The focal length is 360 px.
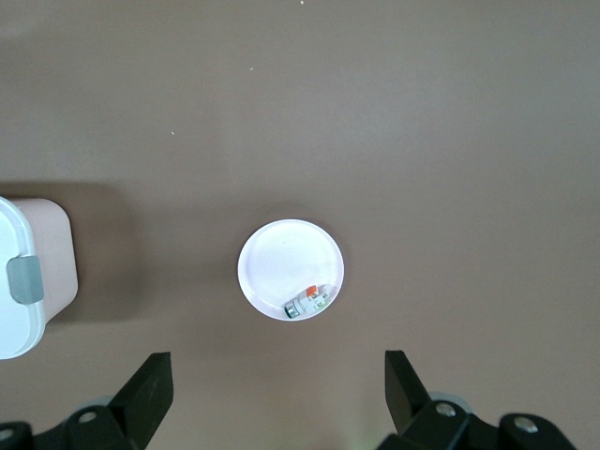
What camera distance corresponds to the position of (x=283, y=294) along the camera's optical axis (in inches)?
25.71

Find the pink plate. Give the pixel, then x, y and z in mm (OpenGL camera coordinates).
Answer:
[281,258], at (-36, -56, -642)

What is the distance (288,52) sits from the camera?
1.899ft

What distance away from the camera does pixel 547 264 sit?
25.61 inches

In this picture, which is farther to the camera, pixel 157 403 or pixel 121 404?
pixel 157 403

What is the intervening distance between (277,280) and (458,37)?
504 millimetres

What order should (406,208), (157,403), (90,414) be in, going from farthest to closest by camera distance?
(406,208)
(157,403)
(90,414)

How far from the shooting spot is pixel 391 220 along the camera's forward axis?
633 millimetres

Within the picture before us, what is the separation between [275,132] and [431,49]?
0.286 meters

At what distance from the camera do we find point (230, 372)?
683 mm

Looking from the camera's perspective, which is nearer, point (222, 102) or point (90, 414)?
point (90, 414)

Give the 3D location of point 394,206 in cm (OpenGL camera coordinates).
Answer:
(16.0, 3.4, -62.8)

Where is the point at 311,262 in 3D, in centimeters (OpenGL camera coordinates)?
(1.7, -6.3, -64.3)

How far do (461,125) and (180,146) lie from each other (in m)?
0.472

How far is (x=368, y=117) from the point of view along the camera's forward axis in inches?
23.60

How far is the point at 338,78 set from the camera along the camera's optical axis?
587mm

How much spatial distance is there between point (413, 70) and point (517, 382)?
61.3 centimetres

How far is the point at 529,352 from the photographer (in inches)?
26.87
